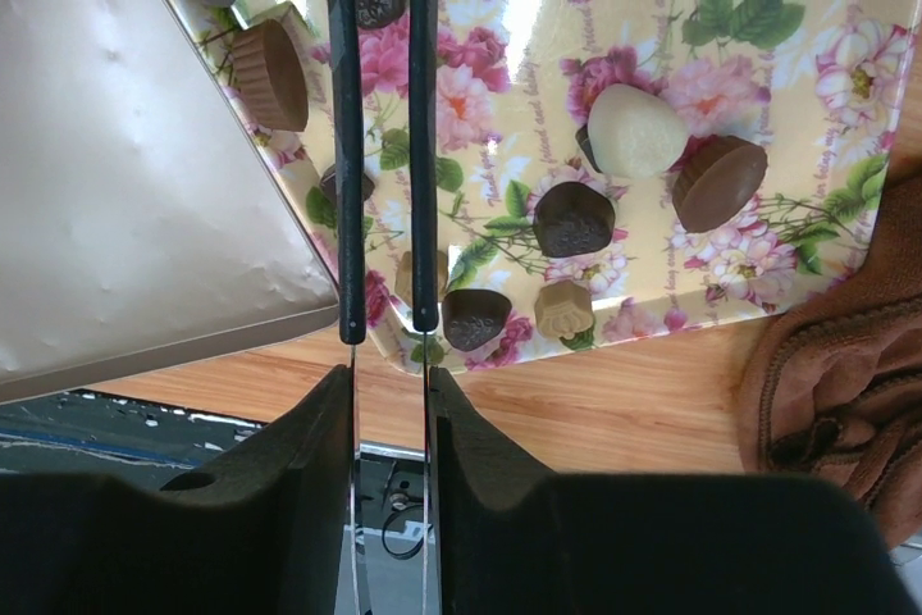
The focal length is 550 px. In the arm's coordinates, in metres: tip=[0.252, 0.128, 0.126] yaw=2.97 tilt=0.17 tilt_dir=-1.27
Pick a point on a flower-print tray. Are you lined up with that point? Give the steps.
Flower-print tray: at (775, 71)
Going straight down, the gripper lands at: (420, 186)
Offset right in the image ≈ 0.122 m
Offset up in the image ≈ 0.051 m
Image right, in the arm's axes = (cos(yaw), sin(yaw)) = (cos(2.97), sin(2.97)) = (-0.985, 0.171)
Image up, in the arm's axes = (-sin(yaw), cos(yaw)) = (-0.171, -0.985)
Move = offset right * image right + offset up * image up = 0.122 * (-0.985, 0.171) + 0.051 * (-0.171, -0.985) = (-0.129, -0.029) m
New position = tip + move = (0.252, 0.128) + (-0.129, -0.029) = (0.123, 0.099) m
Length of the move = sqrt((-0.129)^2 + (-0.029)^2) = 0.132 m
Lined up (within 0.02 m)? 0.132 >= 0.02, so no
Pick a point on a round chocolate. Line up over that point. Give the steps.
Round chocolate: at (477, 308)
Going straight down, the gripper lands at: (420, 186)
Offset right in the image ≈ 0.028 m
Offset up in the image ≈ -0.059 m
Image right, in the arm's axes = (cos(yaw), sin(yaw)) = (cos(2.97), sin(2.97)) = (-0.985, 0.171)
Image up, in the arm's axes = (-sin(yaw), cos(yaw)) = (-0.171, -0.985)
Move = offset right * image right + offset up * image up = 0.028 * (-0.985, 0.171) + (-0.059) * (-0.171, -0.985) = (-0.017, 0.063) m
New position = tip + move = (0.252, 0.128) + (-0.017, 0.063) = (0.235, 0.191) m
Length of the move = sqrt((-0.017)^2 + 0.063^2) = 0.065 m
Lined up before moving (within 0.02 m)? 0.065 >= 0.02, so no
